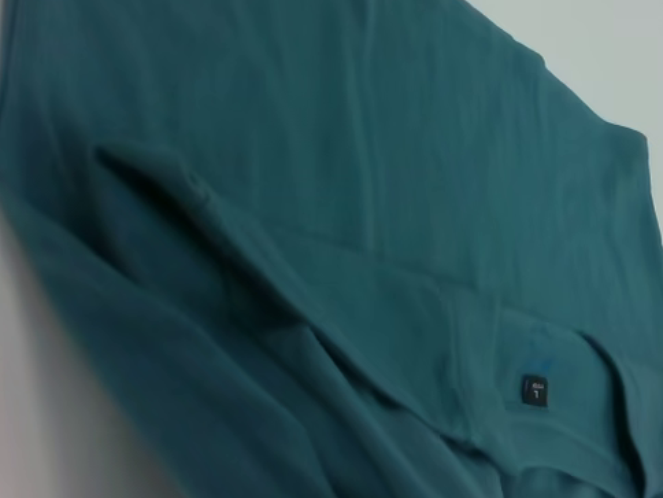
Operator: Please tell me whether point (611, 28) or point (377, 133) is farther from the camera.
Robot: point (611, 28)
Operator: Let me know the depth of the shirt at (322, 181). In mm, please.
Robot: 341 millimeters
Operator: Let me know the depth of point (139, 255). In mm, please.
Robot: 254 millimeters
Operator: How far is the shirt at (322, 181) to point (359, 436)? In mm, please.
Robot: 110 millimeters
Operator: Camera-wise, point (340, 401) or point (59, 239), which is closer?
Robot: point (59, 239)
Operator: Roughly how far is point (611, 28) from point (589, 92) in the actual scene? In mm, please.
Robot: 140 millimeters
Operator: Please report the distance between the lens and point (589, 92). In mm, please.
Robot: 644 millimeters
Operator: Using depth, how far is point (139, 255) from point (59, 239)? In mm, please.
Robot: 26 millimeters
